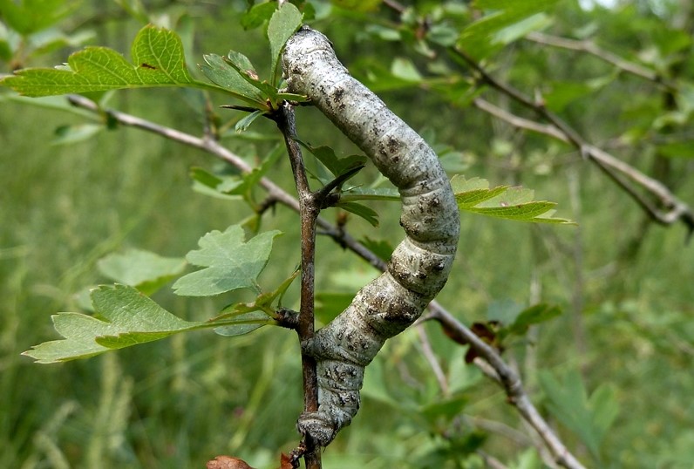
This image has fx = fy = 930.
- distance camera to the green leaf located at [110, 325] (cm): 9
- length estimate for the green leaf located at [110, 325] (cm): 2
